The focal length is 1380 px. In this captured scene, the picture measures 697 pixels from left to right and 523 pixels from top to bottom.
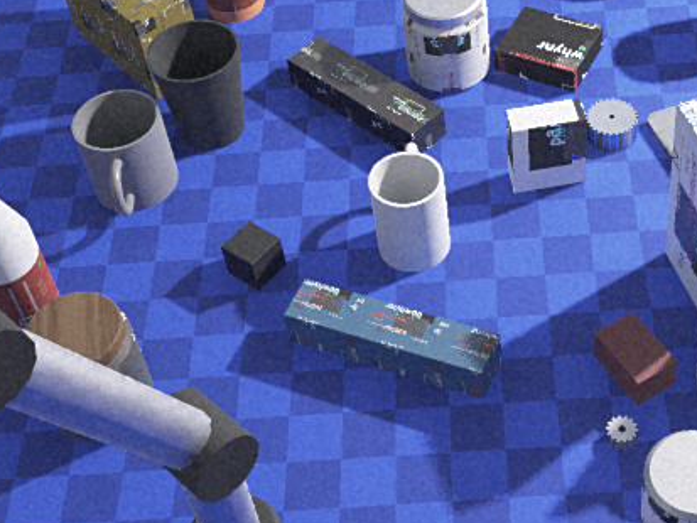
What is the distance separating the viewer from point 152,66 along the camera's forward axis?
1335 mm

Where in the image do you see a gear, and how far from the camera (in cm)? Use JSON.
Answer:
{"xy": [621, 432], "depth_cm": 110.7}

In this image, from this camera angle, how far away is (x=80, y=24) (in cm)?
151.1

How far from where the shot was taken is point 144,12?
1.384 metres

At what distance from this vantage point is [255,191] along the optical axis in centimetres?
134.6

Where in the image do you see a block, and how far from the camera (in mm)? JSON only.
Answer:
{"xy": [253, 255], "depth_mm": 1243}

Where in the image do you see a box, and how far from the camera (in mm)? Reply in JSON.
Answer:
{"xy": [547, 145], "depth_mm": 1260}

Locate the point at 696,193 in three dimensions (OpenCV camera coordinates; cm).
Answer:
(28.3, -5.5, 110.9)

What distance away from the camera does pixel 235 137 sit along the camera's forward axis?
1390 mm

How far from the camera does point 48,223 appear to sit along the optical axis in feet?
4.435

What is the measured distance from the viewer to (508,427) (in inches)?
44.86

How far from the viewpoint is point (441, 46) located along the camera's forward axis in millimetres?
1349
